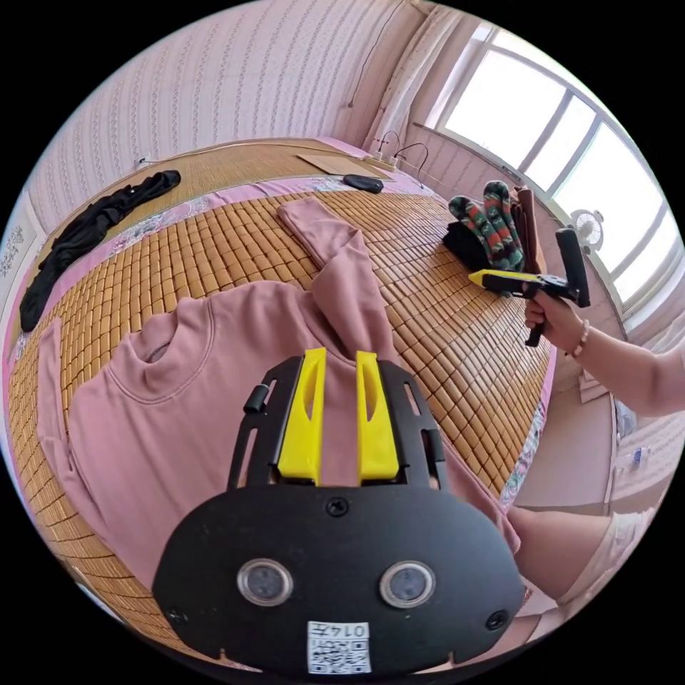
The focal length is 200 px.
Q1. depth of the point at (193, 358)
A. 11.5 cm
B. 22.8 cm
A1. B

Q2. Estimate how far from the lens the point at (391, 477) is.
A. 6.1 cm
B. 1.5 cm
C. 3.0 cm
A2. A

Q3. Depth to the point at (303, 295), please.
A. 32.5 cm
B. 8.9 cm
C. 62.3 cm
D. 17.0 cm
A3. A

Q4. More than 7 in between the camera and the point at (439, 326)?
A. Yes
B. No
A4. A

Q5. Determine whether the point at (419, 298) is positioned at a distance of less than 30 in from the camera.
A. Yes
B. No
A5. A

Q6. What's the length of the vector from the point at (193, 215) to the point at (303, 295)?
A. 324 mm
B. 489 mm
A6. B

